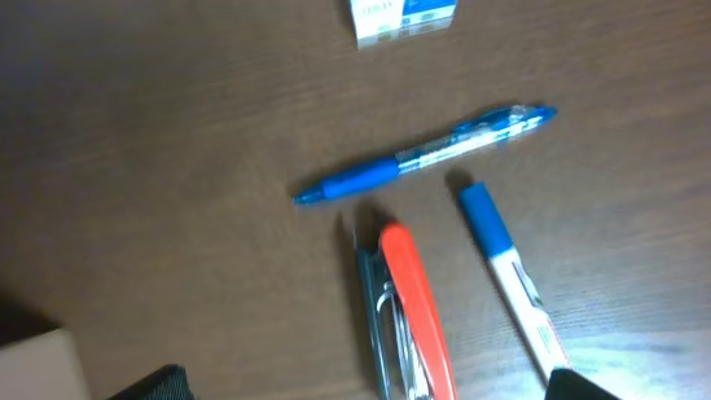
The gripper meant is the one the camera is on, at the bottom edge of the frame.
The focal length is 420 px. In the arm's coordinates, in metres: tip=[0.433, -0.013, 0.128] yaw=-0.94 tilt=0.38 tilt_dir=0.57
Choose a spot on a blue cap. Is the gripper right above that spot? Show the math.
Blue cap: at (483, 218)
Spot straight below the gripper: (364, 288)
Error right in the image ≈ 0.062 m
Error up in the image ≈ 0.037 m
Image right, in the arm's axes = (cos(yaw), sin(yaw)) = (cos(-0.94), sin(-0.94)) = (0.590, -0.808)
Image up, in the arm's axes = (-sin(yaw), cos(yaw)) = (0.808, 0.590)
Move = error right * image right + error up * image up = 0.062 * (0.590, -0.808) + 0.037 * (0.808, 0.590) = (0.066, -0.028) m
Goal = tip + move = (0.433, -0.013) + (0.066, -0.028) = (0.499, -0.041) m
Distance to move = sqrt(0.066^2 + (-0.028)^2) = 0.072 m
Lined up (within 0.02 m)? 0.072 >= 0.02, so no
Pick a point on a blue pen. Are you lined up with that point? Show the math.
Blue pen: at (507, 123)
Spot straight below the gripper: (364, 288)
Error right in the image ≈ 0.074 m
Error up in the image ≈ 0.086 m
Image right, in the arm's axes = (cos(yaw), sin(yaw)) = (cos(-0.94), sin(-0.94)) = (0.590, -0.808)
Image up, in the arm's axes = (-sin(yaw), cos(yaw)) = (0.808, 0.590)
Move = error right * image right + error up * image up = 0.074 * (0.590, -0.808) + 0.086 * (0.808, 0.590) = (0.113, -0.009) m
Goal = tip + move = (0.433, -0.013) + (0.113, -0.009) = (0.546, -0.022) m
Distance to move = sqrt(0.113^2 + (-0.009)^2) = 0.113 m
Lined up (within 0.02 m)? 0.113 >= 0.02, so no
